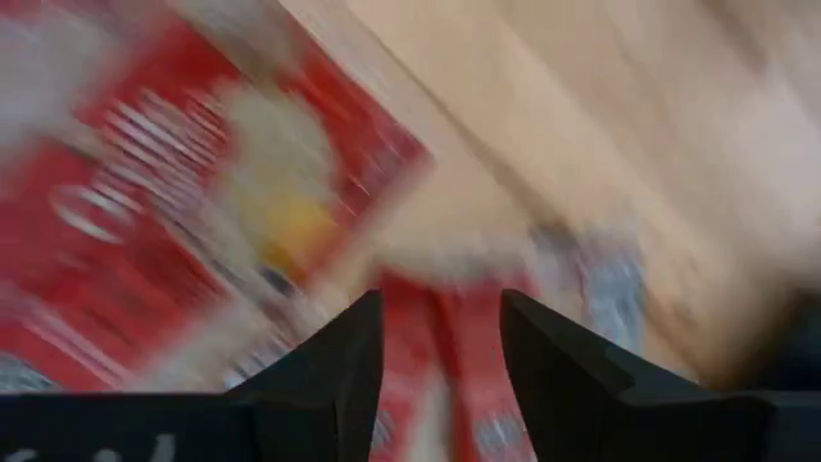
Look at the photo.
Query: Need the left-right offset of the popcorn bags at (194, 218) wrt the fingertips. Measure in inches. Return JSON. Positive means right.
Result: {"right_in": -3.4}
